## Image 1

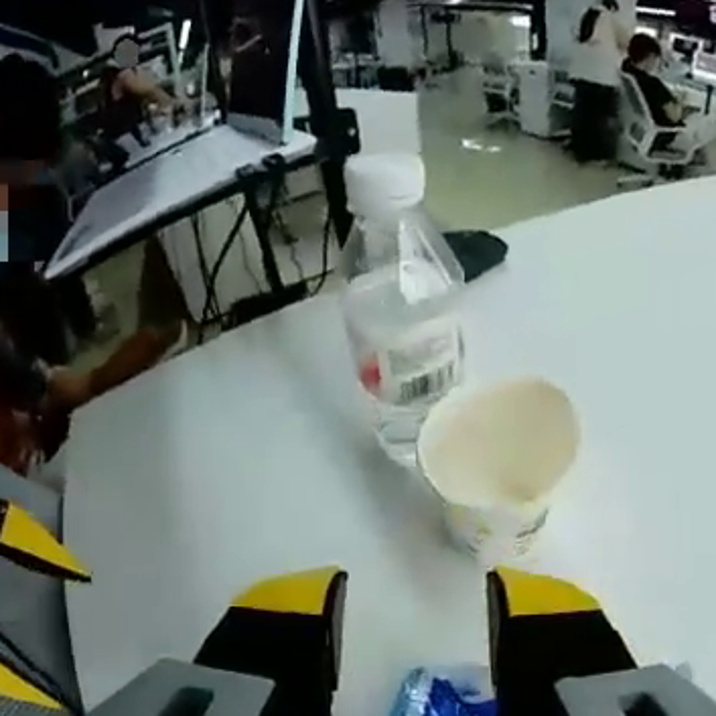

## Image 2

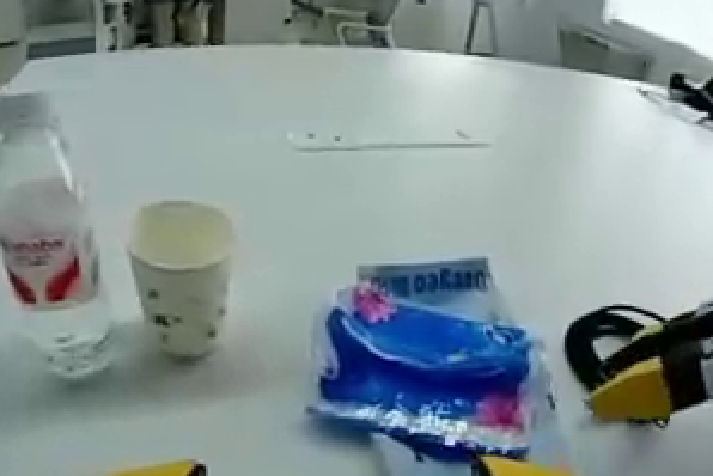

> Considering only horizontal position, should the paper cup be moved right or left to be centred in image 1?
left
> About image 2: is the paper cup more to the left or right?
left
